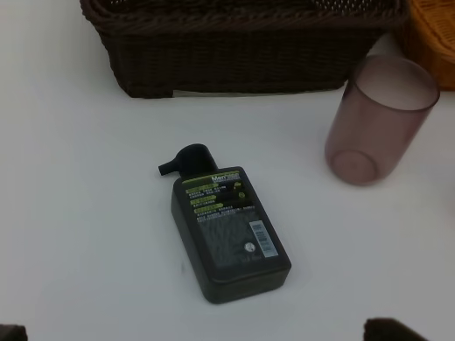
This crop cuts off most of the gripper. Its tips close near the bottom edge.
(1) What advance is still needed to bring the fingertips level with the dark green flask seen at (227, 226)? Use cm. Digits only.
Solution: 26.0
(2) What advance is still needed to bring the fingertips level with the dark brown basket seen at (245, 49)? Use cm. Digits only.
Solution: 39.9
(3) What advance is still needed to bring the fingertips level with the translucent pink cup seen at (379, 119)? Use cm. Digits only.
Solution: 30.2
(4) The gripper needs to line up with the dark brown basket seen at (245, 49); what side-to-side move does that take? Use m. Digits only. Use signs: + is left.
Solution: -0.059
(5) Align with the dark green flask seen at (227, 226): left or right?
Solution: right
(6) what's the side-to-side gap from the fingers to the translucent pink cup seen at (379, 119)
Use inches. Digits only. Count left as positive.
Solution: -6.0
